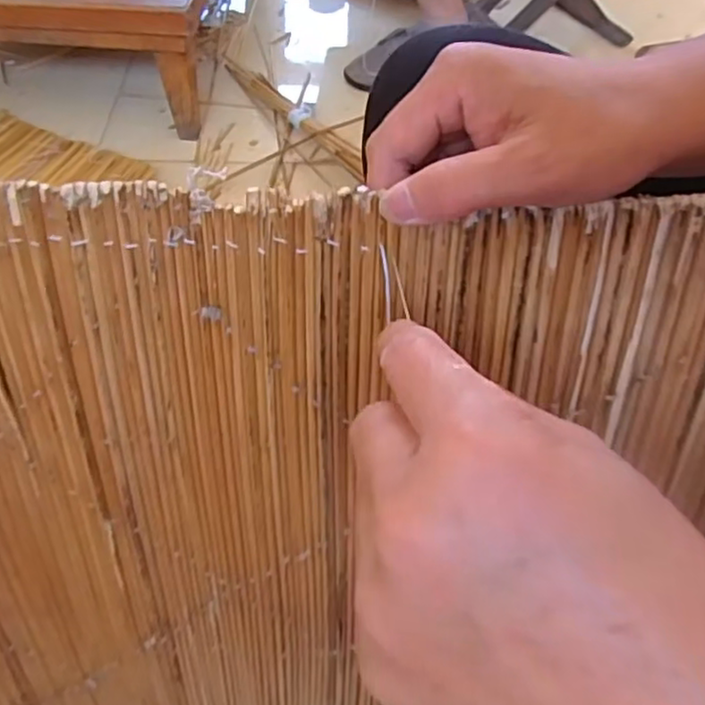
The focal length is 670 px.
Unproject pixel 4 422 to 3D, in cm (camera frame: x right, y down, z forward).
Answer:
(-16.6, 3.2, 31.3)

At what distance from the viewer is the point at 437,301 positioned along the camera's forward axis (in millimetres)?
278

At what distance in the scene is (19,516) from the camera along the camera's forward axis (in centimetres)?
36.3

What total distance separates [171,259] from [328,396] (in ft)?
0.321

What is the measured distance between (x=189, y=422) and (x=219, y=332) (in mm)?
58

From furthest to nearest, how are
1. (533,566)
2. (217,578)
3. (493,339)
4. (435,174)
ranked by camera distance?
(217,578), (493,339), (435,174), (533,566)

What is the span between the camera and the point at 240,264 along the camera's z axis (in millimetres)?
260

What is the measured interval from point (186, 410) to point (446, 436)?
17.4 cm

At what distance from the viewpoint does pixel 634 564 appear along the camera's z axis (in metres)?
0.169

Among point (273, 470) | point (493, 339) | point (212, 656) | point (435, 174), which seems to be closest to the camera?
point (435, 174)

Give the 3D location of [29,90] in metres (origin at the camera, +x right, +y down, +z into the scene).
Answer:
(-0.549, -0.438, 1.001)

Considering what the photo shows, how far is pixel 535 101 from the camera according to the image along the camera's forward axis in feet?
0.755

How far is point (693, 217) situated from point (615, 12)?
135.1 cm

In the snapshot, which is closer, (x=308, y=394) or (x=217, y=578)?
(x=308, y=394)

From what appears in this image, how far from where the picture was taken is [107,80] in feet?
3.477

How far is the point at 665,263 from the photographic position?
0.276 meters

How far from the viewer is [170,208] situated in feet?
0.785

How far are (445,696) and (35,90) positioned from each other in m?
1.121

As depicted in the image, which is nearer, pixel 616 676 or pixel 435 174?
pixel 616 676

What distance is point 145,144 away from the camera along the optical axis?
3.053 feet

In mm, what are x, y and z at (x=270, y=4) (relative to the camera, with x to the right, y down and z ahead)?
(-157, -681, 1190)

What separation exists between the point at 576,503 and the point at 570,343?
0.145 m

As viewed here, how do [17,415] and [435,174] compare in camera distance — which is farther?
[17,415]
